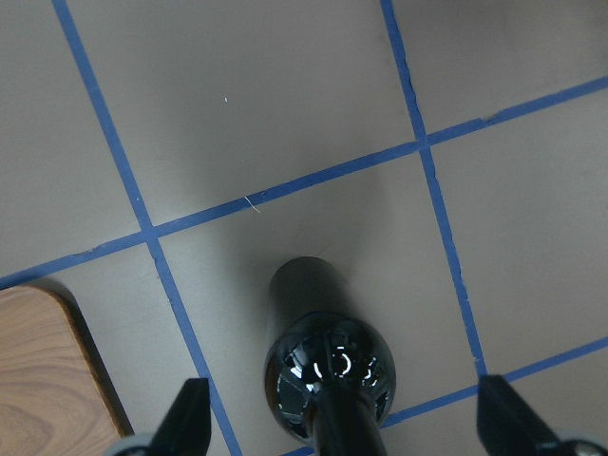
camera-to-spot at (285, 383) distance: 0.22 meters
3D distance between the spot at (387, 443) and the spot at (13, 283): 0.36 meters
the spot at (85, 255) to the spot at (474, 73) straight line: 0.36 meters
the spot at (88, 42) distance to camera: 0.34 meters
